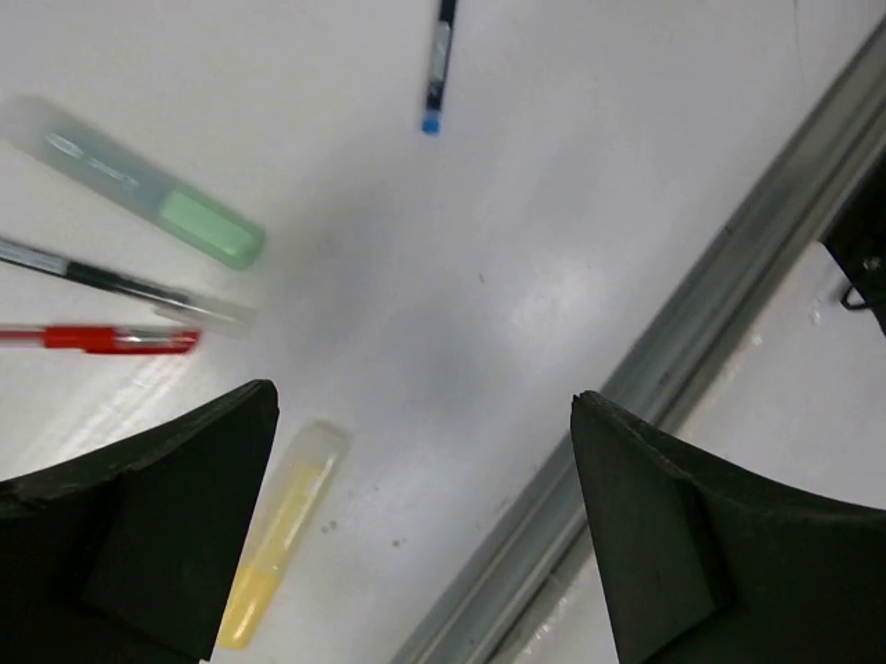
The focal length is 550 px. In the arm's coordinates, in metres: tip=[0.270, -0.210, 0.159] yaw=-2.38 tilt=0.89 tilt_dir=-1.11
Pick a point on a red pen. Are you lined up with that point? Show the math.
Red pen: at (97, 339)
Going straight down, the gripper lands at: (335, 355)
Offset right in the image ~ -0.111 m
Offset up in the image ~ 0.011 m
Image right, in the arm's axes = (cos(yaw), sin(yaw)) = (cos(-2.38), sin(-2.38)) = (-0.724, -0.690)
Image up, in the arm's axes = (-sin(yaw), cos(yaw)) = (0.690, -0.724)
Move = offset right * image right + offset up * image up = -0.111 * (-0.724, -0.690) + 0.011 * (0.690, -0.724) = (0.088, 0.069) m
Goal = tip + move = (0.270, -0.210) + (0.088, 0.069) = (0.358, -0.141) m
Distance to move = sqrt(0.088**2 + 0.069**2) = 0.112 m
Lined up (within 0.02 m)? 0.112 >= 0.02, so no
